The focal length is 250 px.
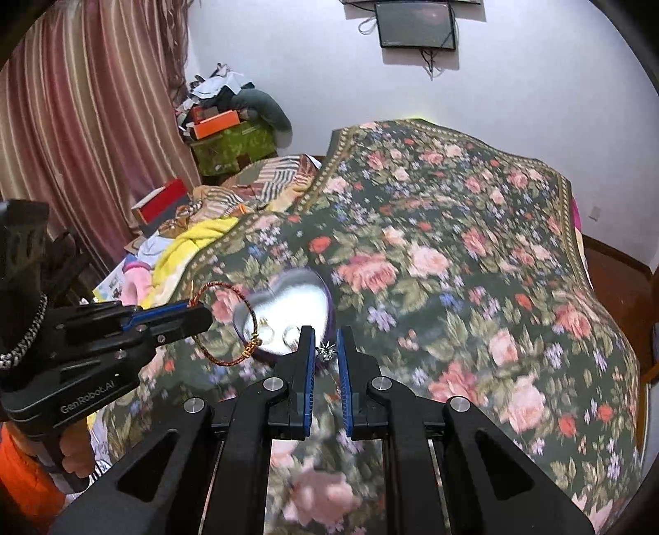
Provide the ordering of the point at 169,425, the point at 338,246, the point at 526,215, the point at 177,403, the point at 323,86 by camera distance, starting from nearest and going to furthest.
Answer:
the point at 169,425
the point at 177,403
the point at 338,246
the point at 526,215
the point at 323,86

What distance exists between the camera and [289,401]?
0.072 meters

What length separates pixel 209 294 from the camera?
1.002 ft

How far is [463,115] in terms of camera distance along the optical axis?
1019 mm

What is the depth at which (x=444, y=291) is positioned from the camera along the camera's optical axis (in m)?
0.246

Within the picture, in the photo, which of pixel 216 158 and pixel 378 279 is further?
pixel 216 158

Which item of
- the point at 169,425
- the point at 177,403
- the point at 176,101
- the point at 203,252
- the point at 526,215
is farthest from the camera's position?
the point at 176,101

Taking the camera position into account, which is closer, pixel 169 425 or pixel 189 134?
pixel 169 425

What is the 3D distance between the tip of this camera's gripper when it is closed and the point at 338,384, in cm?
10.9

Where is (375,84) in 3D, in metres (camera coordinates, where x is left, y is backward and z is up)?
(-0.309, -1.129, 1.059)

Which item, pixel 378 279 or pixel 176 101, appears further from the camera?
pixel 176 101

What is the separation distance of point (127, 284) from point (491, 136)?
5.693 ft

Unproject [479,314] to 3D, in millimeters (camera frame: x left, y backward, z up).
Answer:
(-157, -215, -42)

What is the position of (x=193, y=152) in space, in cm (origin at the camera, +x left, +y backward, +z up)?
(91.5, -151.3, 85.6)

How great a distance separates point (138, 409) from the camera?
0.200m

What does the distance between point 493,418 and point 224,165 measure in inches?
68.11

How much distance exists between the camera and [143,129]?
122.1 cm

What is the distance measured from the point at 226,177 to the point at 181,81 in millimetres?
1033

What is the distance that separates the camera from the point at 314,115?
143.1cm

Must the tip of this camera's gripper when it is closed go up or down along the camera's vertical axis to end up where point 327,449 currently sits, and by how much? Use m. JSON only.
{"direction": "down", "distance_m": 0.107}

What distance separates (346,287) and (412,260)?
0.088 metres

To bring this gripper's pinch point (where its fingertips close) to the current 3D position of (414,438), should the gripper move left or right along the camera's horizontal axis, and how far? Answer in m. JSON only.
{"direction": "right", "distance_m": 0.023}

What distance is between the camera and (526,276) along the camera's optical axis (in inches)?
11.95

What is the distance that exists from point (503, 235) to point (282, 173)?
87.9 centimetres

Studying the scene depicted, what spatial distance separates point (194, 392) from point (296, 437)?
0.635 feet

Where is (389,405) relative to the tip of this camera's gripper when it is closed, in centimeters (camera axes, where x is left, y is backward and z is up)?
(-2.0, 6.1, -0.4)

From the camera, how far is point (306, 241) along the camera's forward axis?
0.340m
